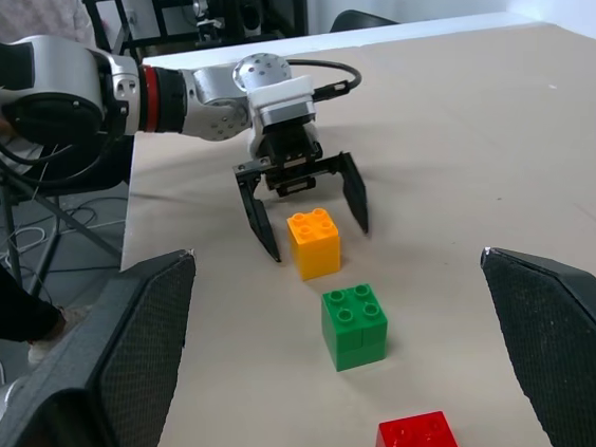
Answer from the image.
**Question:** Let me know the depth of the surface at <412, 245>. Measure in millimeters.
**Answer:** Approximately 330 mm.

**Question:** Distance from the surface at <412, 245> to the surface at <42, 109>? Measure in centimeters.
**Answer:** The distance is about 29.0 cm.

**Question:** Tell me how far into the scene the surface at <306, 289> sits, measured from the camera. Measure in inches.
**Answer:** 12.0 in from the camera.

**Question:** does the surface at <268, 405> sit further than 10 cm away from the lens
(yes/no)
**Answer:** yes

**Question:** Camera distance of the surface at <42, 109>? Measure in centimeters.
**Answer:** I'd estimate 29.1 cm.

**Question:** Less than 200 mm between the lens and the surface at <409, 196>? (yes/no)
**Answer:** no

